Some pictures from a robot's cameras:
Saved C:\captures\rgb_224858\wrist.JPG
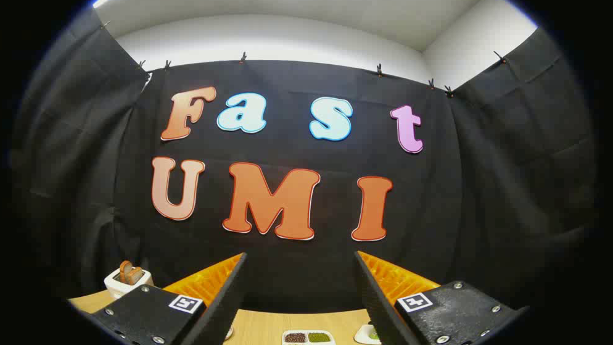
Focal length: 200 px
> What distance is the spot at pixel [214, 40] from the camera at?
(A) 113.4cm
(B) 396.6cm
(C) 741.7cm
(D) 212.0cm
(A)
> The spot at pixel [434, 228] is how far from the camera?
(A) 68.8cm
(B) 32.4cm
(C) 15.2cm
(A)
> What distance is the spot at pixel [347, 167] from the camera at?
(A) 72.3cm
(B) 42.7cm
(A)
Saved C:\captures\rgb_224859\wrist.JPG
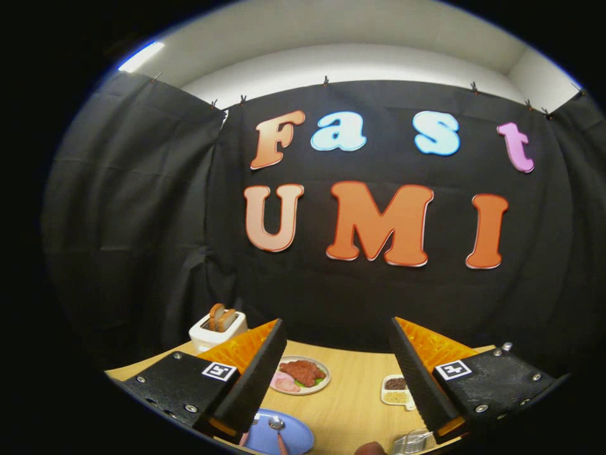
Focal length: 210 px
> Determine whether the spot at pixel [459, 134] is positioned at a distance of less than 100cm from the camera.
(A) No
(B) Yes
(B)
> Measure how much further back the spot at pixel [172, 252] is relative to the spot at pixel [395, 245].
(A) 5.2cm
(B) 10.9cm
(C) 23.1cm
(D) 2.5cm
(C)
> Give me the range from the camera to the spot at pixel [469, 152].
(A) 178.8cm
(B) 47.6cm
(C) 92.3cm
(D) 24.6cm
(B)
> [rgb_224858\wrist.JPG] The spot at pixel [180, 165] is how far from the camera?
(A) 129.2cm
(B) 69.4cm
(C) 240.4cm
(B)
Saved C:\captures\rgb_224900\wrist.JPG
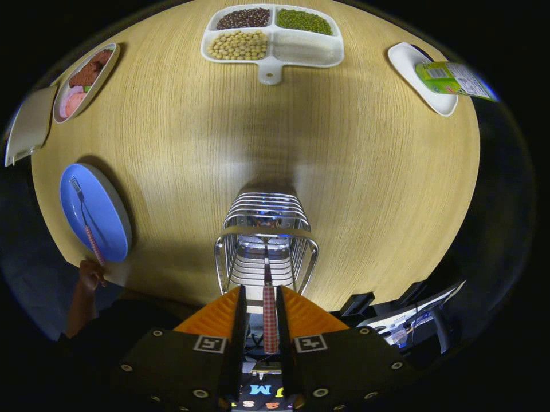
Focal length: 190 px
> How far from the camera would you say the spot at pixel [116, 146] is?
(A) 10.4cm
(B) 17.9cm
(B)
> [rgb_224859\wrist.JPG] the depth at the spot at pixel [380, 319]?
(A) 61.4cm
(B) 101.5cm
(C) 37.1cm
(A)
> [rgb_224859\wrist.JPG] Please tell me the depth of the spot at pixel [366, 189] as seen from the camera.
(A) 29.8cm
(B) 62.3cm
(B)
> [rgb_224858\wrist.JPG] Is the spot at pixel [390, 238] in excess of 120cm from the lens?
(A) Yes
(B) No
(B)
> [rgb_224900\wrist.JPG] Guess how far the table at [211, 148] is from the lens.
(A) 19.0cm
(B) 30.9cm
(A)
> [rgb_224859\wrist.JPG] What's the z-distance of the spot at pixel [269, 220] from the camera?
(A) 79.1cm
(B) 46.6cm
(A)
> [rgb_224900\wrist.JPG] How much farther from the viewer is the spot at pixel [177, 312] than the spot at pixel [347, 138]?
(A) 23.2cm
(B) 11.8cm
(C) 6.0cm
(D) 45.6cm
(B)
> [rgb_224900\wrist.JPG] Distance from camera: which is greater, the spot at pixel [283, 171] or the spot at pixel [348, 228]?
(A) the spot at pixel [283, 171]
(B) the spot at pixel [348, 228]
(B)
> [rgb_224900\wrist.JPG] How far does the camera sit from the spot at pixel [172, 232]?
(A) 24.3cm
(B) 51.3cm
(A)
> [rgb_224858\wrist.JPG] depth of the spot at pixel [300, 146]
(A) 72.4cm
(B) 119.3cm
(A)
